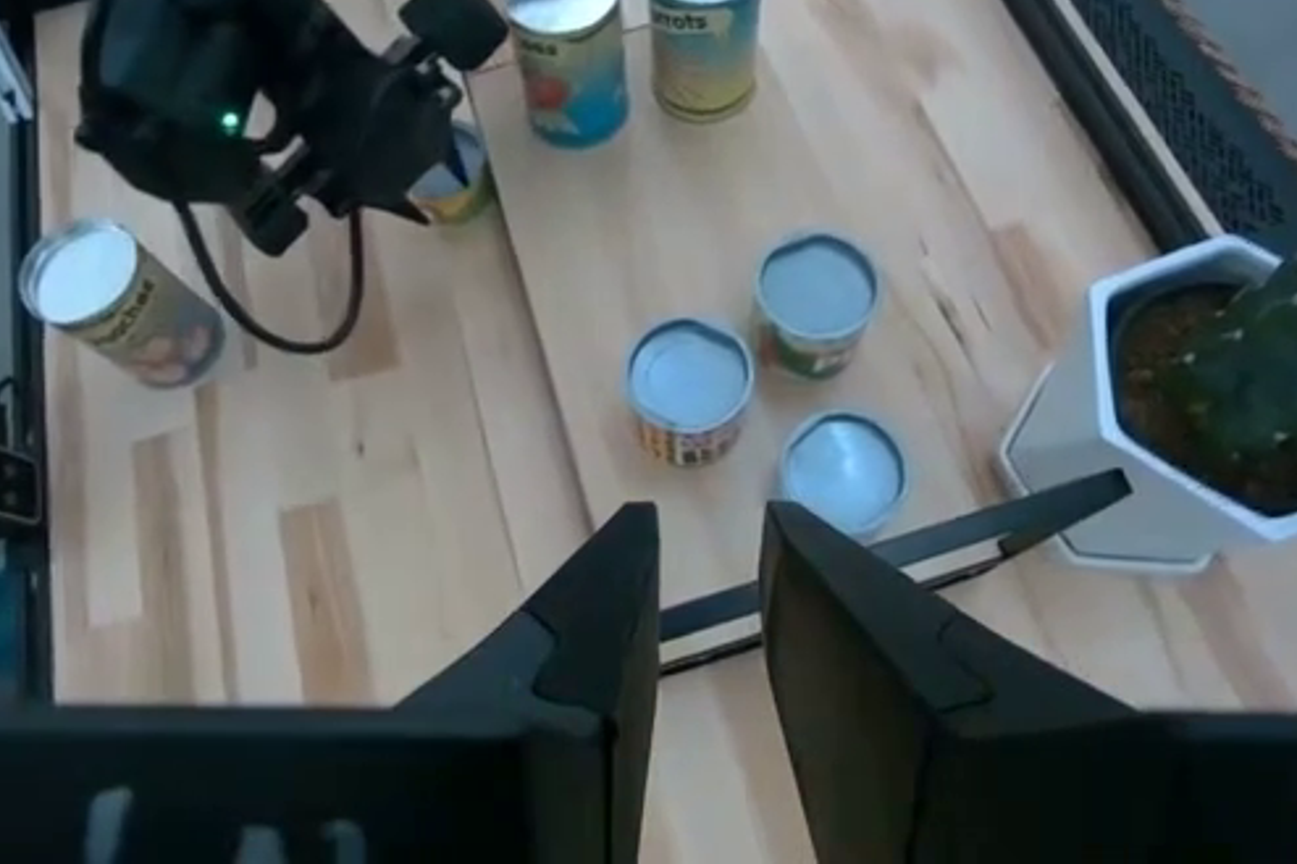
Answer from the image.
Edge to edge, how wide is the small can located at (98, 287)? No need to be exact. Don't use digits.
Six centimetres

what is distance of the small can located at (98, 287) to the camera
No need to be exact. Don't use digits.
Forty-seven centimetres

Taking depth into account, what's the distance between the small can located at (98, 287) and the white hexagonal pot located at (1177, 523)? No need to be exact. Don't use digits.
Fifty-seven centimetres

how far away is the white hexagonal pot located at (1177, 523) from the camera in this shot
No need to be exact. Don't use digits.
Thirty-eight centimetres

